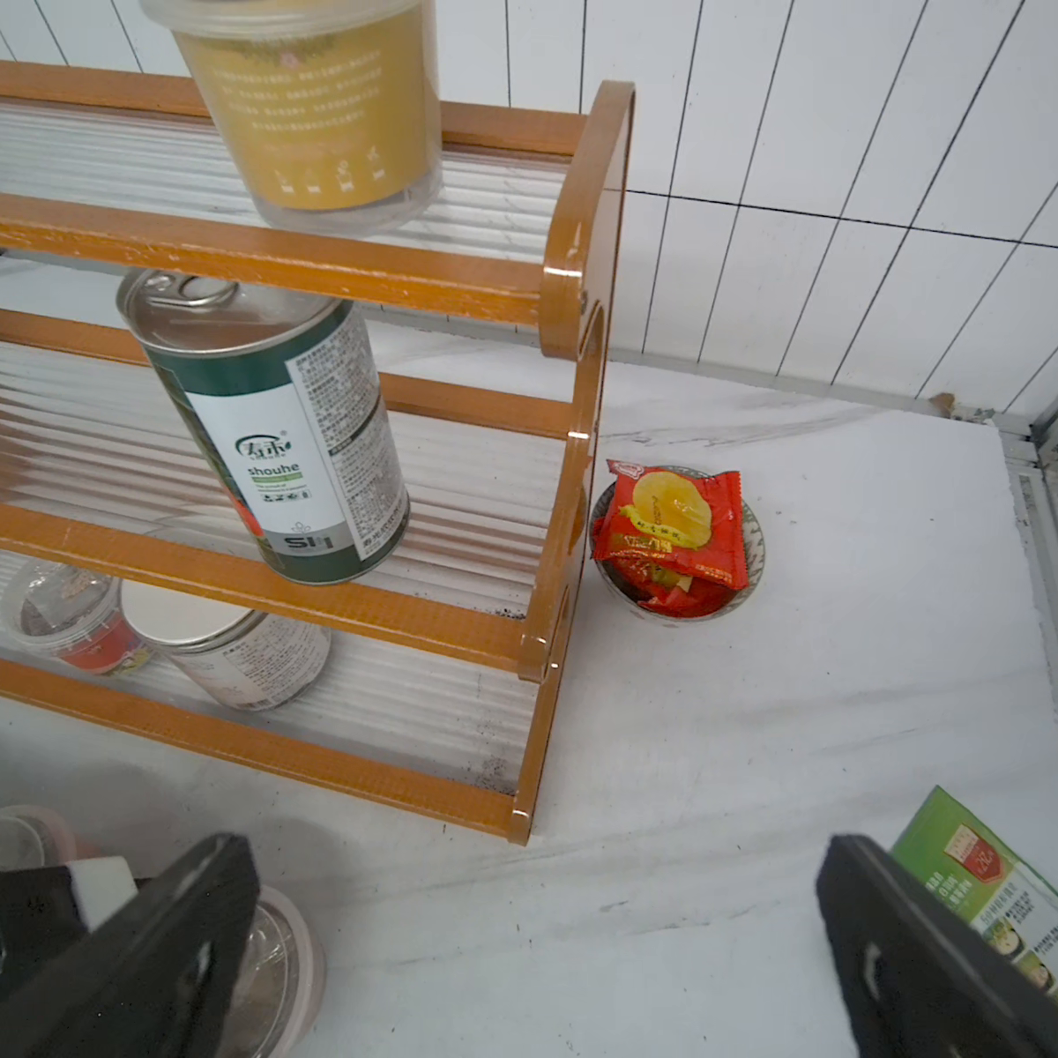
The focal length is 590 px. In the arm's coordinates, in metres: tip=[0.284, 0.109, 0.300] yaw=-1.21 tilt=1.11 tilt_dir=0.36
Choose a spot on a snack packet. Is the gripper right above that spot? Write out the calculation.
Snack packet: at (674, 523)
Spot straight below the gripper: (537, 969)
Offset right in the picture ≈ 0.091 m
Offset up in the picture ≈ 0.234 m
Picture right, in the arm's axes = (cos(yaw), sin(yaw)) = (cos(-1.21), sin(-1.21)) = (0.353, -0.936)
Picture up, in the arm's axes = (-sin(yaw), cos(yaw)) = (0.936, 0.353)
Move = offset right * picture right + offset up * picture up = 0.091 * (0.353, -0.936) + 0.234 * (0.936, 0.353) = (0.251, -0.003) m
Target = tip + move = (0.284, 0.109) + (0.251, -0.003) = (0.535, 0.106) m
Length of the move = sqrt(0.251^2 + (-0.003)^2) = 0.251 m
Lined up (within 0.02 m)? 0.251 >= 0.02, so no
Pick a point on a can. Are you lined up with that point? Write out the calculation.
Can: at (262, 361)
Spot straight below the gripper: (537, 969)
Offset right in the picture ≈ -0.089 m
Offset up in the picture ≈ 0.135 m
Picture right, in the arm's axes = (cos(yaw), sin(yaw)) = (cos(-1.21), sin(-1.21)) = (0.353, -0.936)
Picture up, in the arm's axes = (-sin(yaw), cos(yaw)) = (0.936, 0.353)
Move = offset right * picture right + offset up * picture up = -0.089 * (0.353, -0.936) + 0.135 * (0.936, 0.353) = (0.095, 0.131) m
Target = tip + move = (0.284, 0.109) + (0.095, 0.131) = (0.379, 0.240) m
Length of the move = sqrt(0.095^2 + 0.131^2) = 0.162 m
Lined up (within 0.02 m)? 0.162 >= 0.02, so no
